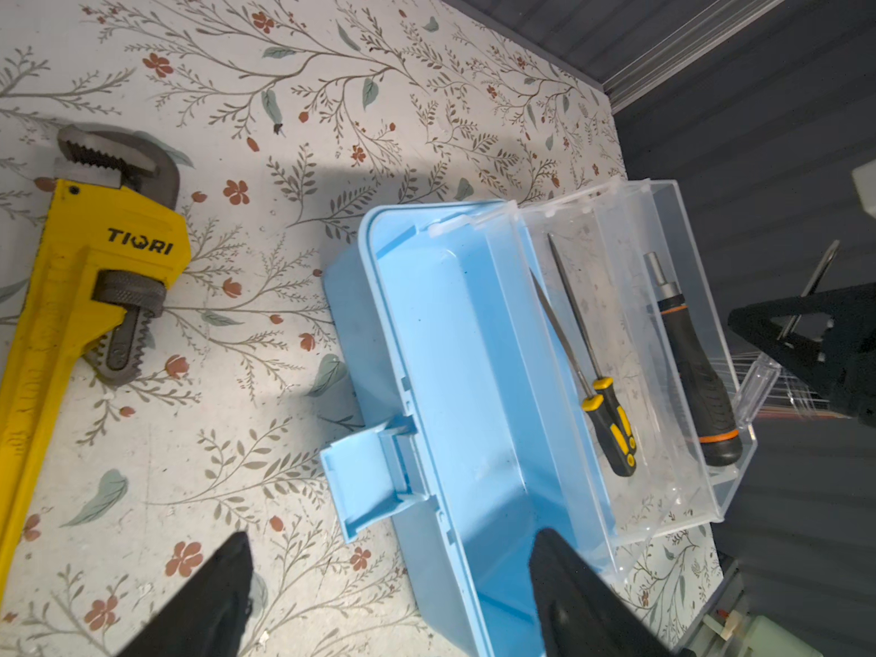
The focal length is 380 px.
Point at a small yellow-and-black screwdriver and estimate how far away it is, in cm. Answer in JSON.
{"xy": [605, 423], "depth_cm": 27.9}
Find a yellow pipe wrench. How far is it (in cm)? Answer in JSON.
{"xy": [113, 255], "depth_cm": 18.3}
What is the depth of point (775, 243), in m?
0.51
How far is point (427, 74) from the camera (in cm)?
37.1
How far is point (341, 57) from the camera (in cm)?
31.3
